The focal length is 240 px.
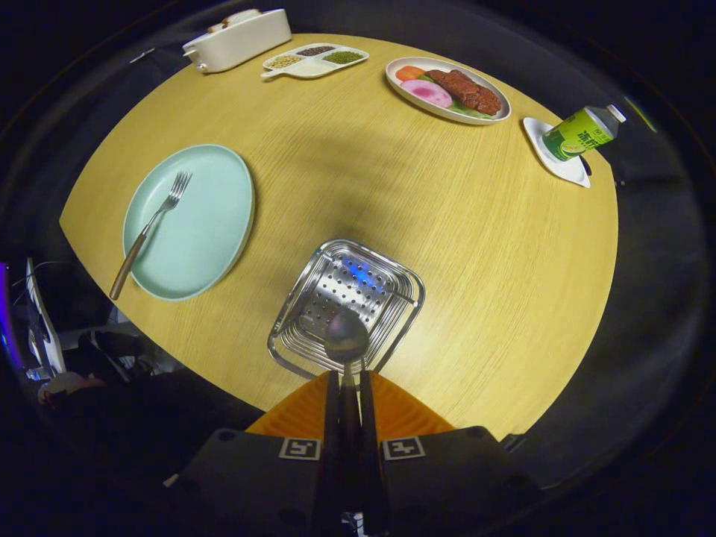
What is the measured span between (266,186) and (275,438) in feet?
0.900

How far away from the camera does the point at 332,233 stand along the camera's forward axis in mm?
253

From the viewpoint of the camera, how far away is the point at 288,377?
9.63 inches

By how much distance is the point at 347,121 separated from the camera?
0.853 feet

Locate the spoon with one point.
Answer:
(347, 337)

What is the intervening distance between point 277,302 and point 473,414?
0.998ft

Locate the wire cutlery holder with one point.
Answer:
(391,277)

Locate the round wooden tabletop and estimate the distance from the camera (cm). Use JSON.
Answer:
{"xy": [406, 201], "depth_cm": 25.4}

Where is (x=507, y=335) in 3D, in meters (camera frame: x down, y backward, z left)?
(0.092, -0.247, -0.183)

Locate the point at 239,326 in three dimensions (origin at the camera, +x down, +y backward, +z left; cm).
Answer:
(7.4, -24.6, 13.4)

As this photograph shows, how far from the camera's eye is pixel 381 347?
0.802ft

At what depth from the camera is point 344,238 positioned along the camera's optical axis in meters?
0.244

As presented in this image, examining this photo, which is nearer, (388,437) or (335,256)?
(388,437)

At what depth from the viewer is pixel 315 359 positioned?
239 millimetres

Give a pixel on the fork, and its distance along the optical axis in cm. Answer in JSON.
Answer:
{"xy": [151, 224], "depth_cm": 23.7}

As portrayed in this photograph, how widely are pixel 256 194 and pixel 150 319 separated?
9.81 inches

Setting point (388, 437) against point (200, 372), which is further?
point (200, 372)

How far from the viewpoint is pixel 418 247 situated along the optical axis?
25.3 cm

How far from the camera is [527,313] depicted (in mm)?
246

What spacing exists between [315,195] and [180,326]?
251 mm

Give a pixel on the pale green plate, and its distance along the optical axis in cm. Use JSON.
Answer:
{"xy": [204, 224], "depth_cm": 24.4}
